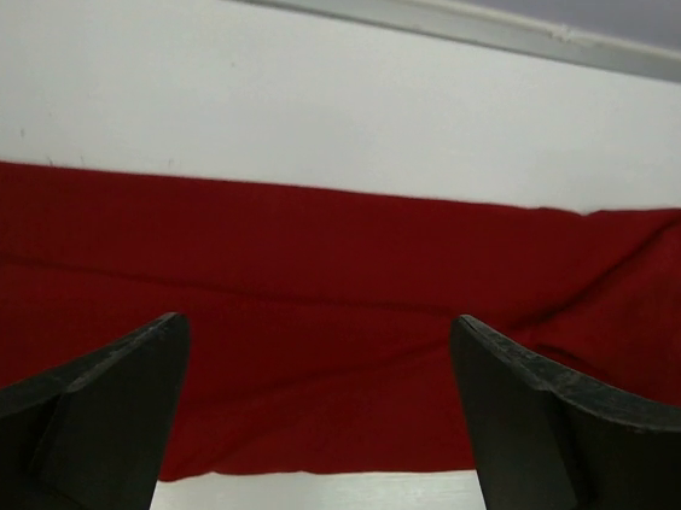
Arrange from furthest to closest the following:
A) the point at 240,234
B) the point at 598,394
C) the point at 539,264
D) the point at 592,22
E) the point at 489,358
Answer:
1. the point at 592,22
2. the point at 539,264
3. the point at 240,234
4. the point at 489,358
5. the point at 598,394

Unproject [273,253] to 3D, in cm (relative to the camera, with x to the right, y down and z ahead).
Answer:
(-4.8, -0.1, 34.2)

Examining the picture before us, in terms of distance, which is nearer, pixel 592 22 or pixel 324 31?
pixel 324 31

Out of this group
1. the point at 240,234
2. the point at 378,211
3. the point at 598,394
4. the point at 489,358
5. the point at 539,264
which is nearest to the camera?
the point at 598,394

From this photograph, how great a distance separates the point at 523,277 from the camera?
15.41 inches

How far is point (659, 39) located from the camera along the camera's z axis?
0.454 meters

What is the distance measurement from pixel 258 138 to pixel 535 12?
27.5 cm

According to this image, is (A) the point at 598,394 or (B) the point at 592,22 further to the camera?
(B) the point at 592,22

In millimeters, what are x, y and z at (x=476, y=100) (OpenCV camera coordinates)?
(115, -131, 402)

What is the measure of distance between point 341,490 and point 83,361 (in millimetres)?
289

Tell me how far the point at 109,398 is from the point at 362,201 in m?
0.286

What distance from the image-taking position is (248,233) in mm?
340

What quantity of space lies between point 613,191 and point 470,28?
0.642ft

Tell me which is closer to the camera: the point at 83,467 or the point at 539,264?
the point at 83,467

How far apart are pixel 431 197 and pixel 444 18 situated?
161mm

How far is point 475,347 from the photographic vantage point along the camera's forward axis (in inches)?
4.78

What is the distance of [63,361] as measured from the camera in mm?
299

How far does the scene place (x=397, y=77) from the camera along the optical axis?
385 millimetres

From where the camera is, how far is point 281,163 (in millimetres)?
354

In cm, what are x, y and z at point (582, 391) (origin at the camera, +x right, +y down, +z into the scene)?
(4.2, 2.4, 8.2)

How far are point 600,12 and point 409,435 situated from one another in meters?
0.398

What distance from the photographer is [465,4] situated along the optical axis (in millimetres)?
411

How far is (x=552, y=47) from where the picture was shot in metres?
0.437
